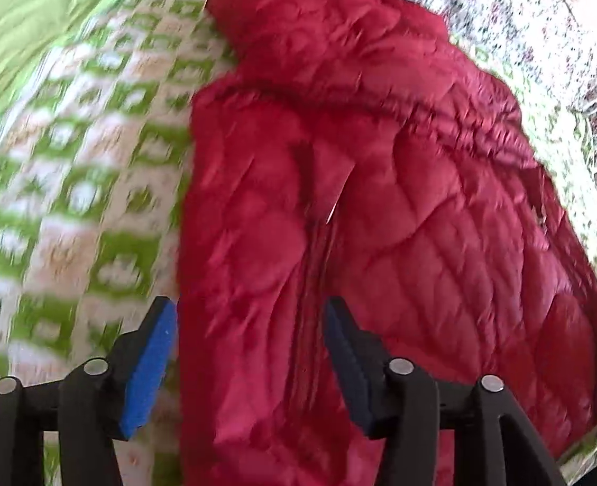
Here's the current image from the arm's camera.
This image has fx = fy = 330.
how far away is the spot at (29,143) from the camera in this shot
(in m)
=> Roughly 0.175 metres from the viewpoint.
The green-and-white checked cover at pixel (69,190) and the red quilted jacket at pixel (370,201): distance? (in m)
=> ~0.211 metres
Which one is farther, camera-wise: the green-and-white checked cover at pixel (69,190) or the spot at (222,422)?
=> It's the green-and-white checked cover at pixel (69,190).
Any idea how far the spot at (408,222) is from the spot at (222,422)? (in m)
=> roughly 0.182 metres
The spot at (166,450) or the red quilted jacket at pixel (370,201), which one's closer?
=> That's the spot at (166,450).
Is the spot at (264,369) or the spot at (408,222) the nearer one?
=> The spot at (264,369) is closer.
